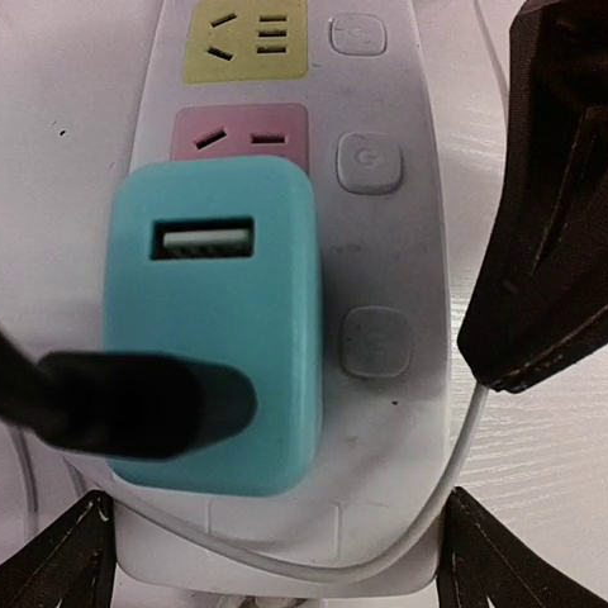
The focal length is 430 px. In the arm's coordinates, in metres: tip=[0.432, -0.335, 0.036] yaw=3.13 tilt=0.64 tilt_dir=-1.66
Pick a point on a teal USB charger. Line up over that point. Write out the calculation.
Teal USB charger: at (218, 305)
Where the gripper would land: (273, 519)
Error right in the picture ≈ -0.008 m
Error up in the picture ≈ 0.041 m
Picture right, in the arm's axes = (cos(yaw), sin(yaw)) = (cos(3.13), sin(3.13)) = (-1.000, 0.012)
Picture up, in the arm's axes = (-sin(yaw), cos(yaw)) = (-0.012, -1.000)
Move = error right × picture right + error up × picture up = -0.008 × (-1.000, 0.012) + 0.041 × (-0.012, -1.000) = (0.008, -0.041) m
Goal = tip + move = (0.432, -0.335) + (0.008, -0.041) = (0.440, -0.376) m
Distance to move = √(0.008² + (-0.041)²) = 0.042 m
Already lined up (within 0.02 m)? 0.042 ≥ 0.02, so no
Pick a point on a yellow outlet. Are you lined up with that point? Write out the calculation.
Yellow outlet: at (243, 38)
Where the gripper would land: (273, 519)
Error right in the picture ≈ -0.008 m
Error up in the picture ≈ 0.124 m
Picture right, in the arm's axes = (cos(yaw), sin(yaw)) = (cos(3.13), sin(3.13)) = (-1.000, 0.012)
Picture up, in the arm's axes = (-sin(yaw), cos(yaw)) = (-0.012, -1.000)
Move = error right × picture right + error up × picture up = -0.008 × (-1.000, 0.012) + 0.124 × (-0.012, -1.000) = (0.007, -0.124) m
Goal = tip + move = (0.432, -0.335) + (0.007, -0.124) = (0.439, -0.459) m
Distance to move = √(0.007² + (-0.124)²) = 0.124 m
Lined up (within 0.02 m)? 0.124 ≥ 0.02, so no
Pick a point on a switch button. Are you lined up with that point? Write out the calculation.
Switch button: at (370, 166)
Where the gripper would land: (273, 519)
Error right in the picture ≈ 0.022 m
Error up in the picture ≈ 0.082 m
Picture right, in the arm's axes = (cos(yaw), sin(yaw)) = (cos(3.13), sin(3.13)) = (-1.000, 0.012)
Picture up, in the arm's axes = (-sin(yaw), cos(yaw)) = (-0.012, -1.000)
Move = error right × picture right + error up × picture up = 0.022 × (-1.000, 0.012) + 0.082 × (-0.012, -1.000) = (-0.023, -0.082) m
Goal = tip + move = (0.432, -0.335) + (-0.023, -0.082) = (0.409, -0.417) m
Distance to move = √((-0.023)² + (-0.082)²) = 0.085 m
Lined up (within 0.02 m)? 0.085 ≥ 0.02, so no
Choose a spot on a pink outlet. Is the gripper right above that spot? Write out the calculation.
Pink outlet: at (240, 131)
Where the gripper would land: (273, 519)
Error right in the picture ≈ -0.008 m
Error up in the picture ≈ 0.092 m
Picture right, in the arm's axes = (cos(yaw), sin(yaw)) = (cos(3.13), sin(3.13)) = (-1.000, 0.012)
Picture up, in the arm's axes = (-sin(yaw), cos(yaw)) = (-0.012, -1.000)
Move = error right × picture right + error up × picture up = -0.008 × (-1.000, 0.012) + 0.092 × (-0.012, -1.000) = (0.007, -0.092) m
Goal = tip + move = (0.432, -0.335) + (0.007, -0.092) = (0.439, -0.427) m
Distance to move = √(0.007² + (-0.092)²) = 0.092 m
Lined up (within 0.02 m)? 0.092 ≥ 0.02, so no
